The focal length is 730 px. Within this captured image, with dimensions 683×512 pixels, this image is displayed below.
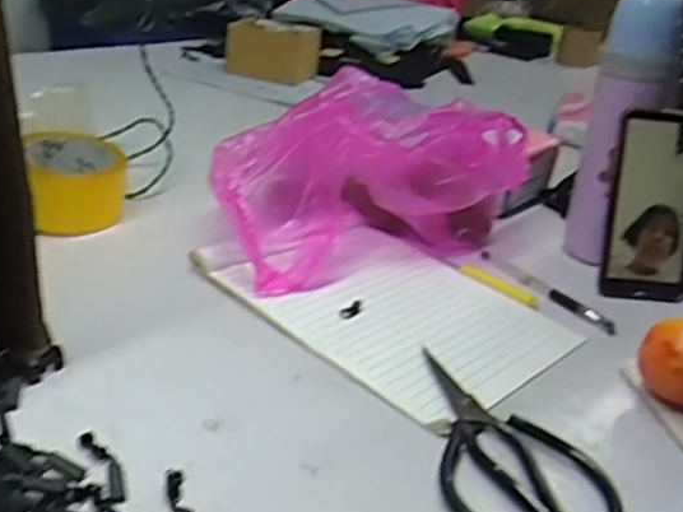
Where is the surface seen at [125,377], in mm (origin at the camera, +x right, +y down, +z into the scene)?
(-144, 81, 478)

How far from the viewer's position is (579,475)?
435 mm

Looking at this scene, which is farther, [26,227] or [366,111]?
[366,111]

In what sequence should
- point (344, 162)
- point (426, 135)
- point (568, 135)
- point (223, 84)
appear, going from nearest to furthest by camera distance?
point (344, 162)
point (426, 135)
point (568, 135)
point (223, 84)

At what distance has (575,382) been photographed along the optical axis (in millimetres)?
517

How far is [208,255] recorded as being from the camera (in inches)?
23.71

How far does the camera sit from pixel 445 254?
0.685 meters

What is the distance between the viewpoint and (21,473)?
38.6 cm

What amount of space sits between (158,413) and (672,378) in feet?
1.098

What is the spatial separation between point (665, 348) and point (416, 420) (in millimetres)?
174

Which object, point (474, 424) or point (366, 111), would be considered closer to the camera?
point (474, 424)

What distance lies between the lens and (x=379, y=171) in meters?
0.623

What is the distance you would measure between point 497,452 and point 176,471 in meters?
0.191

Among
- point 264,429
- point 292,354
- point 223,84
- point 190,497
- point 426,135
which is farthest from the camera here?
point 223,84

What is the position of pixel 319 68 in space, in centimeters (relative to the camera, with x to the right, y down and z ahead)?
(-4.0, -33.4, 129.5)

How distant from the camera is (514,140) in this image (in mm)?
717

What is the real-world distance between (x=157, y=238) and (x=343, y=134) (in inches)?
9.55

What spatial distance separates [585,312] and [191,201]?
0.411 m

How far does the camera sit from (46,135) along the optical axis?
2.267 ft

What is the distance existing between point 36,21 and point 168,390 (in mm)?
2462

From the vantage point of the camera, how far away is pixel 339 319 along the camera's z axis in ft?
1.847

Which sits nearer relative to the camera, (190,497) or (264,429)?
(190,497)

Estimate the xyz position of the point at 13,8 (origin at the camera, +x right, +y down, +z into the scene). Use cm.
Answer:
(-116.4, -87.8, 255.7)
